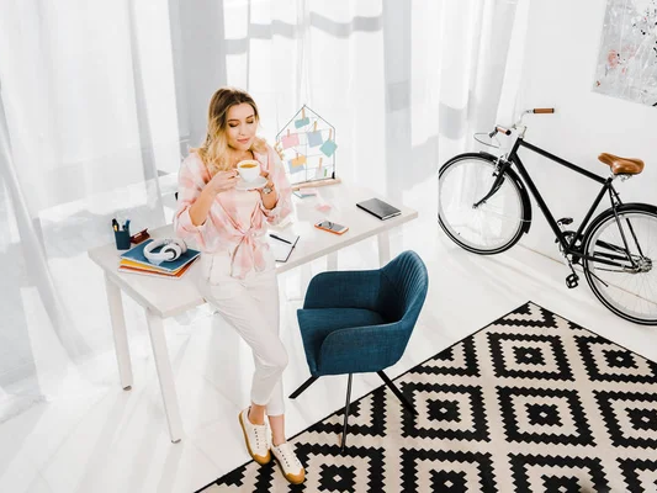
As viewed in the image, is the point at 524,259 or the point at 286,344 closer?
the point at 286,344

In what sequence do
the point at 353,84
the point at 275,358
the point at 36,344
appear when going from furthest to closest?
1. the point at 353,84
2. the point at 36,344
3. the point at 275,358

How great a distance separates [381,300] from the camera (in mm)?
3060

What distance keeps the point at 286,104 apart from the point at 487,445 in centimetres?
180

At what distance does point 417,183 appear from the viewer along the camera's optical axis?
14.4ft

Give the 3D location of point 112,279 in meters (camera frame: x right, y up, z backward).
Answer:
(-0.83, -0.13, -2.88)

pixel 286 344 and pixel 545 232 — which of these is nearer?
pixel 286 344

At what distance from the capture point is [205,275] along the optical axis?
265 cm

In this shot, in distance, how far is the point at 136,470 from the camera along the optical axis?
2882 millimetres

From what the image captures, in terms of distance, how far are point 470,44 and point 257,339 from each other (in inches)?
94.8

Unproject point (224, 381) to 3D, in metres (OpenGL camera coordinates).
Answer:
(-0.46, -0.60, -3.35)

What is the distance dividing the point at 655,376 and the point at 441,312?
103 centimetres

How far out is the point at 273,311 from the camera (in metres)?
2.78

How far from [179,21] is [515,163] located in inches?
76.8

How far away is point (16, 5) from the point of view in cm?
268

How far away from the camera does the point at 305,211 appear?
330cm

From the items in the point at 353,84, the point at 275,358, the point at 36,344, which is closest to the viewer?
the point at 275,358

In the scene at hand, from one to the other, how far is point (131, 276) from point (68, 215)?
0.46 meters

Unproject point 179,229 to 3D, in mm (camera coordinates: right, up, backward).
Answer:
(-505, 56, -2529)

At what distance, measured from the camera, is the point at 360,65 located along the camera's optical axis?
3834 millimetres

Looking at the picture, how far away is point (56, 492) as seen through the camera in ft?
9.11

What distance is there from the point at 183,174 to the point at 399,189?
6.50 ft
